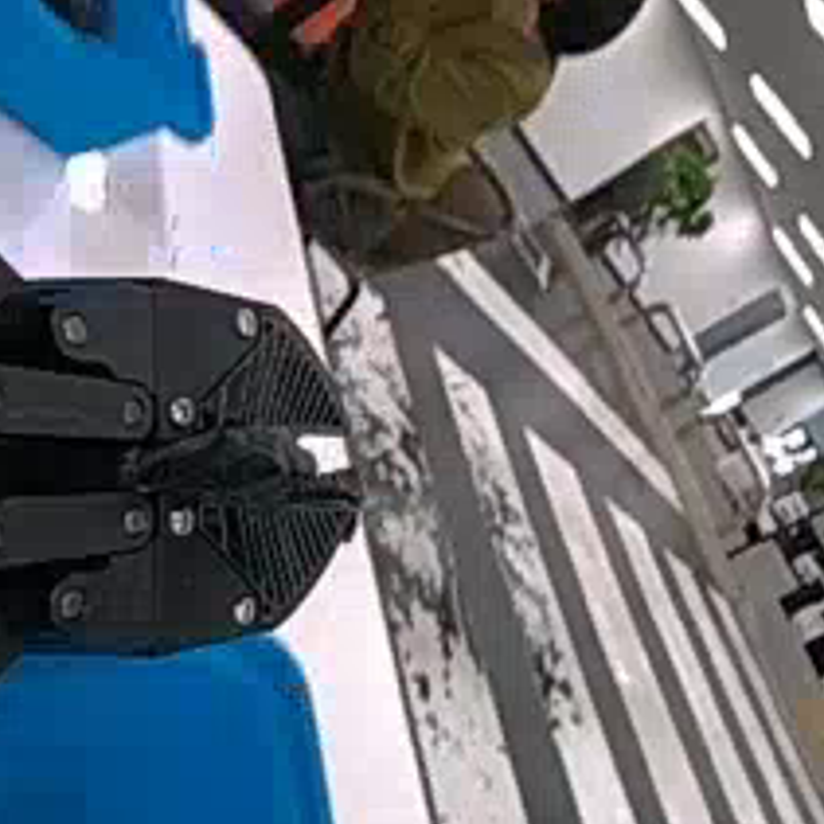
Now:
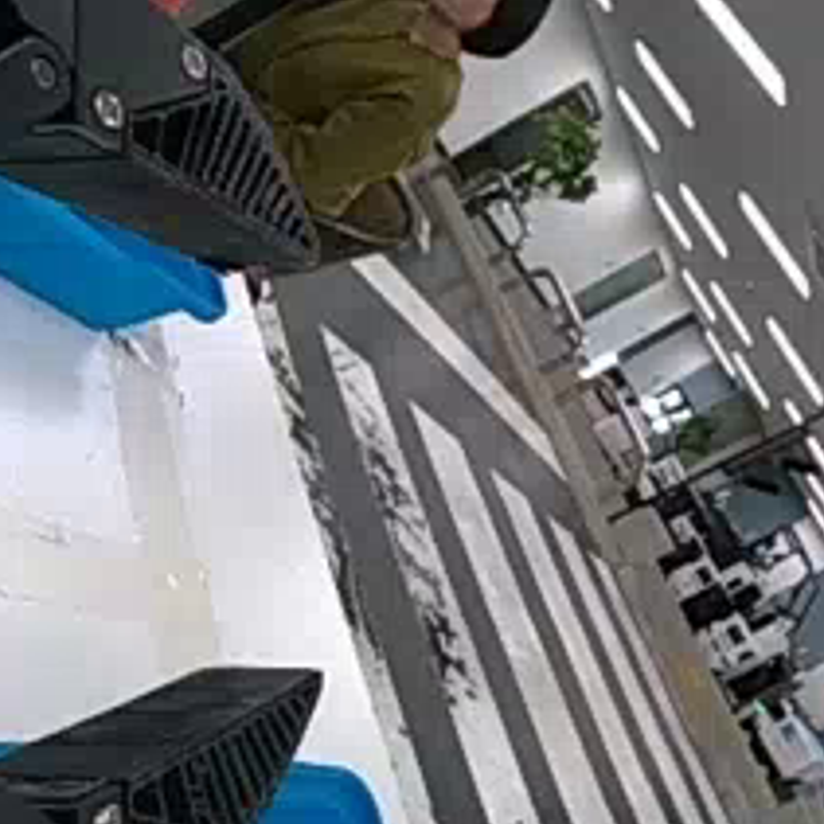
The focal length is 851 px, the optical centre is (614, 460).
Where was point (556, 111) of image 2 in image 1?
[672, 150]
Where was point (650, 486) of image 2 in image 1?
[771, 521]
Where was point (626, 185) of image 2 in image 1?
[745, 223]
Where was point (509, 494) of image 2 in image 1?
[625, 525]
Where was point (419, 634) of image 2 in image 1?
[523, 652]
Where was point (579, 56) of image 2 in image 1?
[695, 95]
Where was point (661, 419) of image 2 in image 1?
[785, 459]
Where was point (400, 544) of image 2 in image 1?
[507, 561]
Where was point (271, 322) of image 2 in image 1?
[381, 338]
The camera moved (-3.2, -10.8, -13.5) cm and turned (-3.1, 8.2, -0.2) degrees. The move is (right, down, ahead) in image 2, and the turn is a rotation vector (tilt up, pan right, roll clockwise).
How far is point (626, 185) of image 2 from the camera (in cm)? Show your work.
Same point in image 1: (745, 223)
Lens distortion: small
Without the rotation = (745, 223) rotated by (3.1, -8.2, 0.2) degrees = (624, 176)
Shift in y = 176 - 185 = -9 px, too small to triangulate
Depth ≈ 686.3 cm
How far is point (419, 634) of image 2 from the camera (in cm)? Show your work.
Same point in image 1: (523, 652)
Lens distortion: small
Without the rotation = (523, 652) rotated by (3.1, -8.2, 0.2) degrees = (398, 608)
Shift in y = 608 - 634 = -26 px
Pixels from centre = 608 - 460 = 148 px
Depth = (focal length · move down - pixels from centre · move ahead) / shift = (851 · (-10.8) - 148 · (-13.5)) / (-26) = (-9190.8 - (-1998)) / (-26) = -7192.8 / (-26) = 276.6 cm
